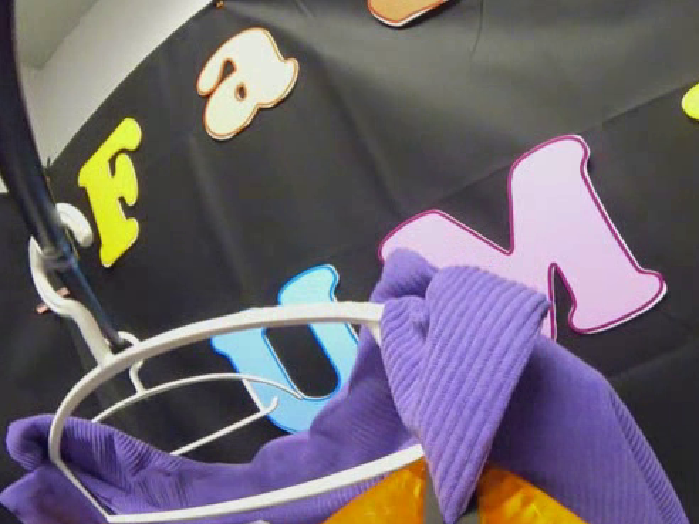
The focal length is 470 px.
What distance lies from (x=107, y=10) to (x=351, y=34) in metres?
1.544

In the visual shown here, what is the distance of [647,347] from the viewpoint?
50.3cm

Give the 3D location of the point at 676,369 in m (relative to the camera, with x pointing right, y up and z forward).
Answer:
(0.437, -0.178, 0.486)

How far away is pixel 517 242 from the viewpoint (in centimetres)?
57.5

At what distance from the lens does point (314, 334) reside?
0.736 meters

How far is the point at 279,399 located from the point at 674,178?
0.767 meters

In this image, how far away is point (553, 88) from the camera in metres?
0.550

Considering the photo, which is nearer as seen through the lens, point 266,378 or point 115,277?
point 266,378

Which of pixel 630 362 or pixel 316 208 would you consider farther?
pixel 316 208

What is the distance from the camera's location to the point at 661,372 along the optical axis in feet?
1.629

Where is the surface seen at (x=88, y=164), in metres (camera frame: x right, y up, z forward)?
(-0.689, 0.268, 1.010)

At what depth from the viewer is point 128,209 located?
0.946 meters

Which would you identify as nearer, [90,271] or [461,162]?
[461,162]

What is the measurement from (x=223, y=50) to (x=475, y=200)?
2.135 feet

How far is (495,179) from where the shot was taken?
1.925 feet

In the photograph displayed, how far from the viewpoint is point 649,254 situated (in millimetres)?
494

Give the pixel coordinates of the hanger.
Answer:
(270,318)

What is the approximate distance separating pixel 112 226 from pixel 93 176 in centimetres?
17.6
